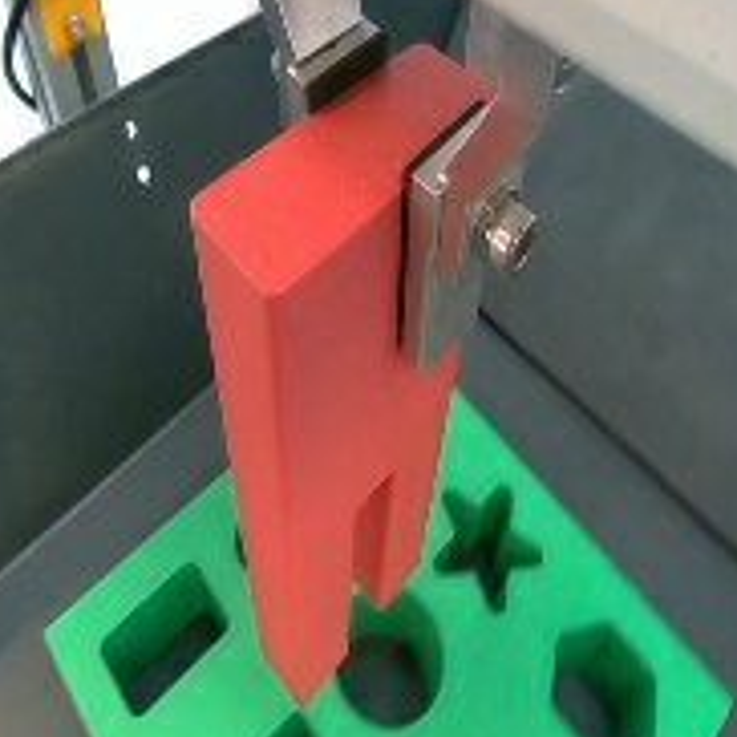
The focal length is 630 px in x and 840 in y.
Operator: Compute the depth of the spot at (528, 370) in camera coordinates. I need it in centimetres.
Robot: 45
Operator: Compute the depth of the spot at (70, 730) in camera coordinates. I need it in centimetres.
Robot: 31
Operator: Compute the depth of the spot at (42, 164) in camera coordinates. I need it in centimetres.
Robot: 31
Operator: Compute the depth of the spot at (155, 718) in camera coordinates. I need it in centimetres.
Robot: 27
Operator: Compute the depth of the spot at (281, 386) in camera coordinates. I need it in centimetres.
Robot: 12
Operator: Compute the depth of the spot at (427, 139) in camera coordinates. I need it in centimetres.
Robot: 12
